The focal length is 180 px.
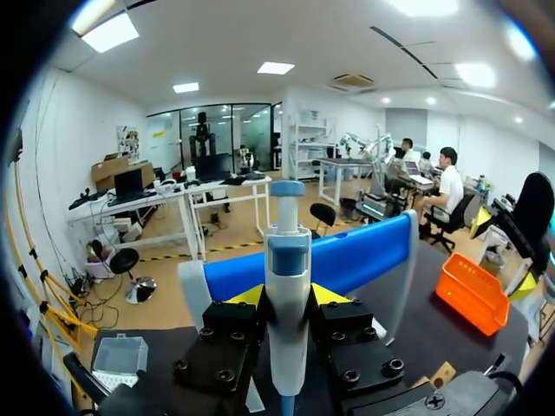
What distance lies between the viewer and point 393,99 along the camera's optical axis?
363.3 centimetres

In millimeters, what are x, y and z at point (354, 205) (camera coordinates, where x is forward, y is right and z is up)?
(2515, 980, 149)

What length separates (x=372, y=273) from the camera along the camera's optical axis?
0.196m

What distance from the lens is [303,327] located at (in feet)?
0.307

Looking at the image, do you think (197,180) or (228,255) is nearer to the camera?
(197,180)

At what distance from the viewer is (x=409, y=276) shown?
23.3 cm

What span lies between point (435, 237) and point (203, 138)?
12.101 feet

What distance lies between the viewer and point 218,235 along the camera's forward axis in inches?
87.02

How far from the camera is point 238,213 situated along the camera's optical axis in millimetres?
2819

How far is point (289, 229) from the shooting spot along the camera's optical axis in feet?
0.300

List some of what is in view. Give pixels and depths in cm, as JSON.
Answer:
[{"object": "white-and-blue pipette", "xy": [288, 251], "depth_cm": 8.3}, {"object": "blue stand", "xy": [364, 256], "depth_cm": 18.7}]

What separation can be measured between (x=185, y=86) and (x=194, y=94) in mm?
1012

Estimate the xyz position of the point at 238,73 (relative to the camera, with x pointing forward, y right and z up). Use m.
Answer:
(2.878, -0.975, 2.974)

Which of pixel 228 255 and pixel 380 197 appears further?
pixel 380 197

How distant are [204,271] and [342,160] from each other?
3.361m

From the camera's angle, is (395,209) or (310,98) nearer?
(395,209)

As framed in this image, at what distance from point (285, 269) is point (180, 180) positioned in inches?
190.35

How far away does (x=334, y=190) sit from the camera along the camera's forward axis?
3.974m
